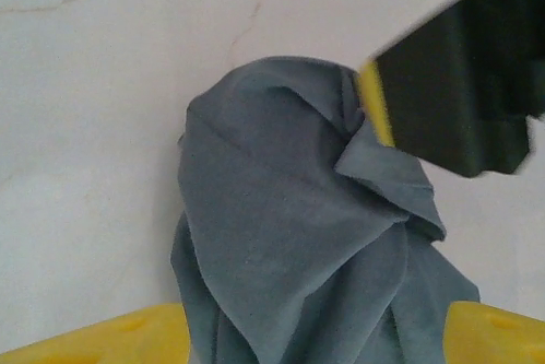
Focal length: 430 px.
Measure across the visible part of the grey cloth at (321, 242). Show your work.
Physical size ≈ 16.8 cm
Endpoints: (175, 242), (430, 242)
Size in the image = 430 - 175 = 255 px
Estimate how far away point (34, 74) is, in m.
0.271
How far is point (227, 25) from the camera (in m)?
0.344
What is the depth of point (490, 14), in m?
0.127
